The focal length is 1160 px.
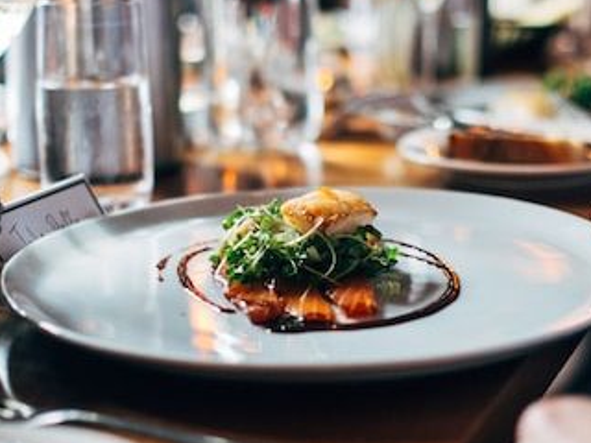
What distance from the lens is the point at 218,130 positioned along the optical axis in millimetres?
1496

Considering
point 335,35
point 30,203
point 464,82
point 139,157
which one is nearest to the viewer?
point 30,203

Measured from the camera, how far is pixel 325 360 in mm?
617

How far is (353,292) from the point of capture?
762 millimetres

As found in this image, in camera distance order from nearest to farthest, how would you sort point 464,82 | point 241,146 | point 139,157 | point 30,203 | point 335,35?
1. point 30,203
2. point 139,157
3. point 241,146
4. point 464,82
5. point 335,35

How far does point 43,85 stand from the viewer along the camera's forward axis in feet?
3.74

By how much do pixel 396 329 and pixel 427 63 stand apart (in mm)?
1384

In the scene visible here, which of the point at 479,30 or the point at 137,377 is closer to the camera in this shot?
the point at 137,377

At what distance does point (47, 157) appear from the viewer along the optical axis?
1152 mm

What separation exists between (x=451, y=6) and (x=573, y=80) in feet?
1.72

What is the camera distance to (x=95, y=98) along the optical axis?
114cm

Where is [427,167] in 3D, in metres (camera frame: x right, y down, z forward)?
(0.14, -0.06, 1.22)

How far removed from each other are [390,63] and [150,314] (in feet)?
4.61

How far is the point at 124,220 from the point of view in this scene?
952 mm

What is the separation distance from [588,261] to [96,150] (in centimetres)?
52

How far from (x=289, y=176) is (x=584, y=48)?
1574mm

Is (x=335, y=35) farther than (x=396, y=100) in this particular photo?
Yes

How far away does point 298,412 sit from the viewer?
620 millimetres

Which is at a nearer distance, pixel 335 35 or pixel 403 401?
pixel 403 401

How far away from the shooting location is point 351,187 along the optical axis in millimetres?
1127

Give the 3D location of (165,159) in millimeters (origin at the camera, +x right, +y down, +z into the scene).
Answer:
(-149, -71, 1326)

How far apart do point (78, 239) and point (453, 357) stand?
374 millimetres

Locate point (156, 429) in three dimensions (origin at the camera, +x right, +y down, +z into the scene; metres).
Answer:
(-0.07, 0.10, 0.56)
